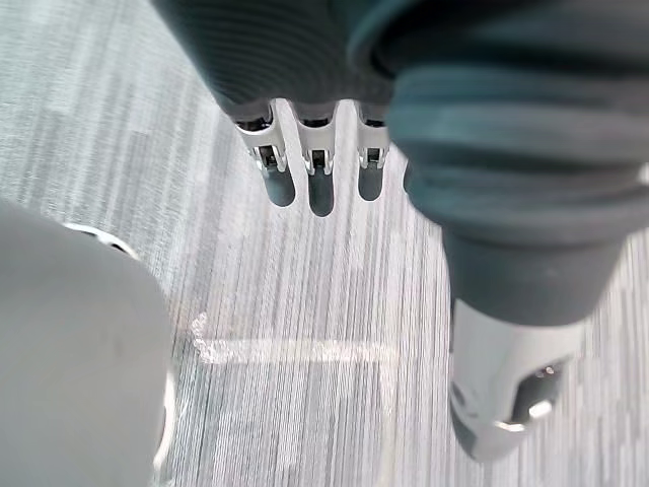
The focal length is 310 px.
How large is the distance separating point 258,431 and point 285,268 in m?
0.277

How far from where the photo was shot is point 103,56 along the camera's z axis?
1.512 ft

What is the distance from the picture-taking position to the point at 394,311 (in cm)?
65.7

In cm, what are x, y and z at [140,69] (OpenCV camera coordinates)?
(-30.1, -28.4, 48.0)

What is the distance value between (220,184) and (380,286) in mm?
369

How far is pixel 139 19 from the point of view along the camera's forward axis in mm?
486

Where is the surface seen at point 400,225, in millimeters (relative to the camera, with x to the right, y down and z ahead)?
(150, -58, 687)

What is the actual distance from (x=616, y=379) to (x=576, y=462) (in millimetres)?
348

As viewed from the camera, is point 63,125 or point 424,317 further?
point 424,317

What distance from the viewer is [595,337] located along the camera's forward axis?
1.011 m

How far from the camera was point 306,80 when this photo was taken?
0.244 feet

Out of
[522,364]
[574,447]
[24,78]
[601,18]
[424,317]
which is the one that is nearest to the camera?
[601,18]

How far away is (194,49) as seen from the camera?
2.67 inches

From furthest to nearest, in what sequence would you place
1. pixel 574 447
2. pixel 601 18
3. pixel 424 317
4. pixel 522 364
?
pixel 574 447 > pixel 424 317 > pixel 522 364 > pixel 601 18

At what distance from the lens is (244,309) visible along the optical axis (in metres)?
0.520

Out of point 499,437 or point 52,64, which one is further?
point 52,64

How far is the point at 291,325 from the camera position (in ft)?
1.816

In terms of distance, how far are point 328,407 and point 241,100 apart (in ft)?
1.929

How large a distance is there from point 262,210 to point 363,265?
0.232 meters

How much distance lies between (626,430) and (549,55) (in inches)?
61.32

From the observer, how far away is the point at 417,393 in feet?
2.177

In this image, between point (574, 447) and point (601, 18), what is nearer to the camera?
point (601, 18)

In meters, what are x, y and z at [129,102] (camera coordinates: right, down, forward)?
(-0.312, -0.227, 0.470)
